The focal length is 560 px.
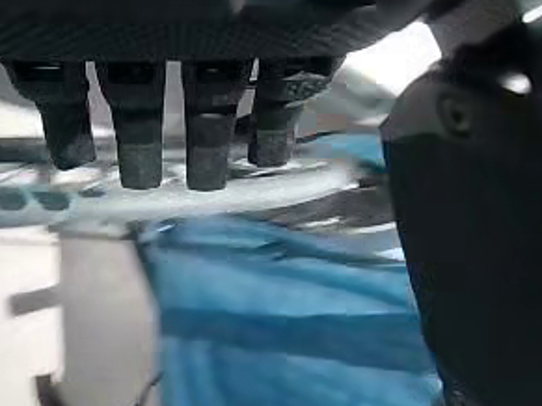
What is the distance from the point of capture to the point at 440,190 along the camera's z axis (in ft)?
0.25

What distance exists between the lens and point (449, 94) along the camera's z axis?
2.70 inches

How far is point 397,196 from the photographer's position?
0.09 m

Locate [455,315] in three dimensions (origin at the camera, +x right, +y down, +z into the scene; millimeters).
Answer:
(27, 17, 87)

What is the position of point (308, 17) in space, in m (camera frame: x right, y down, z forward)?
(0.004, -0.020, 0.065)

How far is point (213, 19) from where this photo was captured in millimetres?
65

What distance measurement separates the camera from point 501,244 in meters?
0.07

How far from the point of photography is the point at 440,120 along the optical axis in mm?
71

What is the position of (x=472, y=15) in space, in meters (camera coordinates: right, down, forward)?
(0.020, -0.019, 0.063)

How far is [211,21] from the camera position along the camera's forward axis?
66 mm

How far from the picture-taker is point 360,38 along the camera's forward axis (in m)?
0.07

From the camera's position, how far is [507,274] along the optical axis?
2.92 inches
